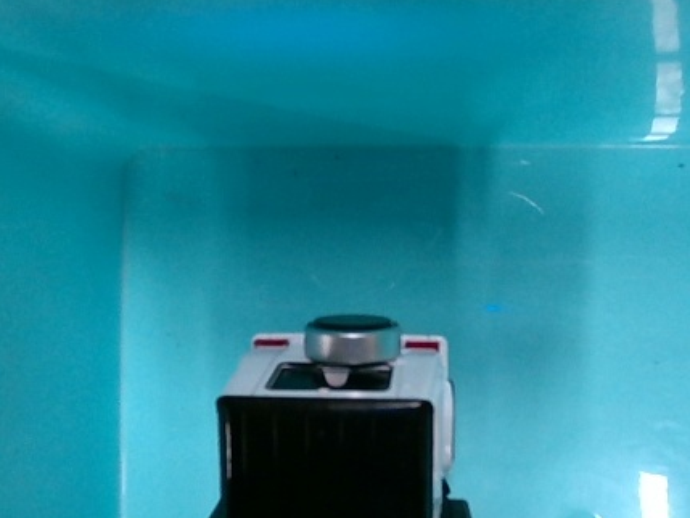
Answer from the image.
[INFO] distant one of the spot at [24, 375], the spot at [258, 320]: spot at [258, 320]
[INFO] farther from camera (the spot at [669, 507] vs the spot at [158, 296]): spot at [158, 296]
[INFO] camera proximity the spot at [113, 58] vs the spot at [237, 197]: spot at [113, 58]
[INFO] camera depth of the spot at [412, 267] (m): 0.190
